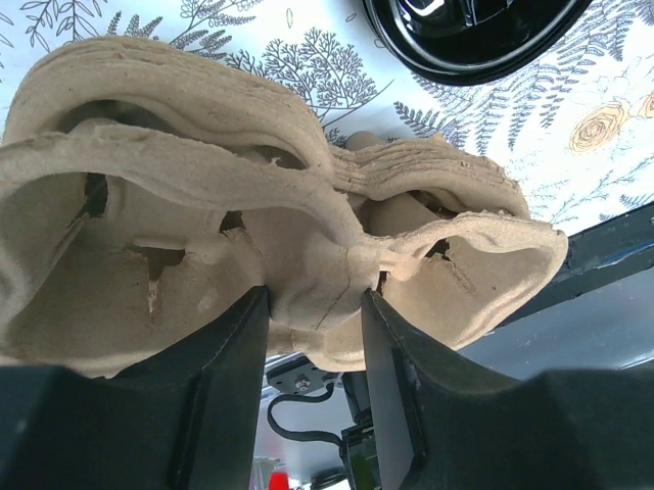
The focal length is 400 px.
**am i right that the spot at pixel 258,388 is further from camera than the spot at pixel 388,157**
Nope.

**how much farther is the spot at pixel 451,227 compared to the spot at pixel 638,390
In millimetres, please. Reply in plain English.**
The depth gap between the spot at pixel 638,390 and the farther spot at pixel 451,227 is 106 millimetres.

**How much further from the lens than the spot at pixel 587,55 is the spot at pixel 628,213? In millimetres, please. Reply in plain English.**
The depth offset of the spot at pixel 628,213 relative to the spot at pixel 587,55 is 125 millimetres.

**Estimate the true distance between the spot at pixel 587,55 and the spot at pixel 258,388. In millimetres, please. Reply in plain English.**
Measured in 3D, the distance from the spot at pixel 587,55 to the spot at pixel 258,388 is 226 millimetres.

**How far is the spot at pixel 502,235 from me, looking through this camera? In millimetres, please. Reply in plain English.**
The scene depth at the spot at pixel 502,235 is 148 millimetres.

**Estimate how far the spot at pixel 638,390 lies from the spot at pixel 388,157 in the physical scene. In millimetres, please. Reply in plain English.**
In the real scene, the spot at pixel 388,157 and the spot at pixel 638,390 are separated by 131 millimetres, point to point.

